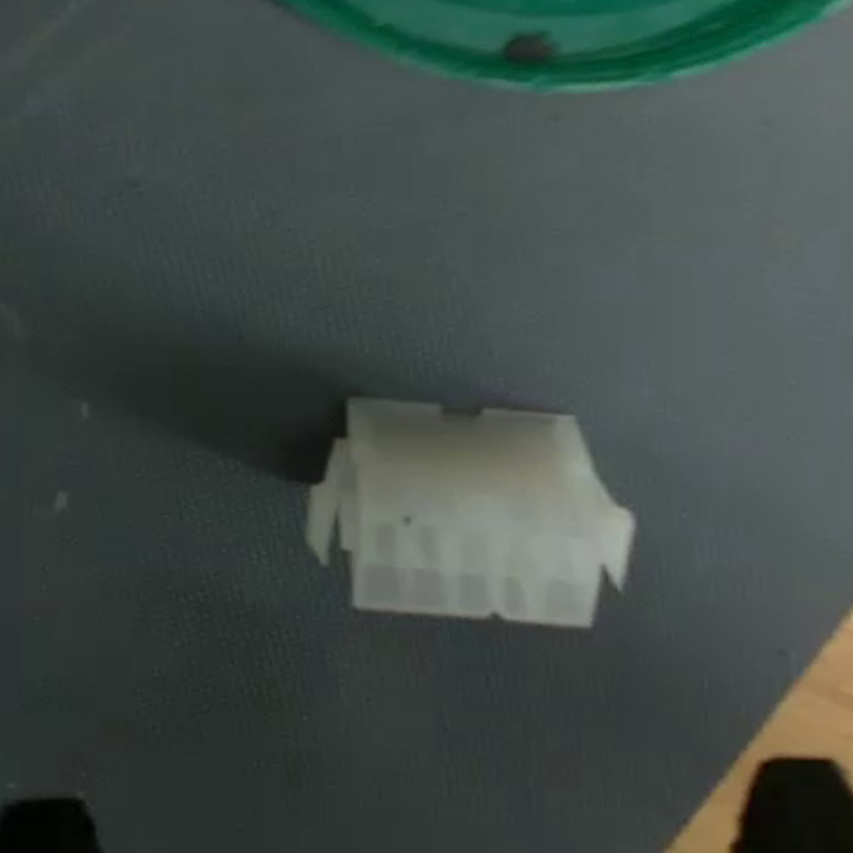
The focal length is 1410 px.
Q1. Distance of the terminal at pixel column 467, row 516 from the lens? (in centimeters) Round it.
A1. About 13 centimeters.

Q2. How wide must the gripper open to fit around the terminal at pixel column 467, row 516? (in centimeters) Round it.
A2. About 3 centimeters.

